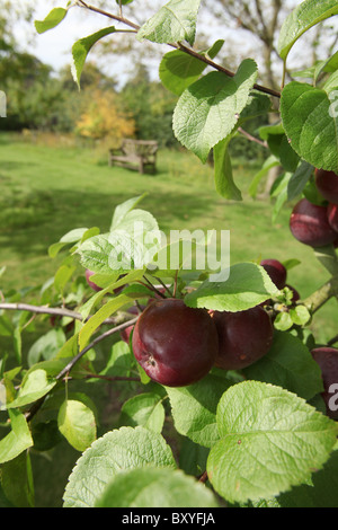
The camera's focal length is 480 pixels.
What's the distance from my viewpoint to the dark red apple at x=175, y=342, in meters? 0.379
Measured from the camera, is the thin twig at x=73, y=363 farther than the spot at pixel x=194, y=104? yep
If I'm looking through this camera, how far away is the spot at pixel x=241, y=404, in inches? 13.7
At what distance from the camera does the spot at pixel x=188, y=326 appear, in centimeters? 38.1
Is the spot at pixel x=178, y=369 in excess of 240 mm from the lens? yep
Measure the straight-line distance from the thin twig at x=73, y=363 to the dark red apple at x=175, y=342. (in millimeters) 128
